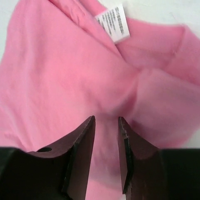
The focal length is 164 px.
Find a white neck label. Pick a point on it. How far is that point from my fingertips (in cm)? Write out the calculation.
Where the fingertips would meet: at (106, 120), depth ≈ 14.9 cm
White neck label: at (113, 23), depth ≈ 15.9 cm
Forward = object depth − fingertip depth = 15.9 − 14.9 = 1.0 cm
Right of the fingertips ≈ 0.6 cm
Down from the fingertips ≈ -9.4 cm
Distance = √(forward² + right² + down²) = √(1.0² + 0.6² + (-9.4)²) = 9.5 cm
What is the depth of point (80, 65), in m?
0.17
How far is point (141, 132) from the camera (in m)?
0.15
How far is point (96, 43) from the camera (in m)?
0.16
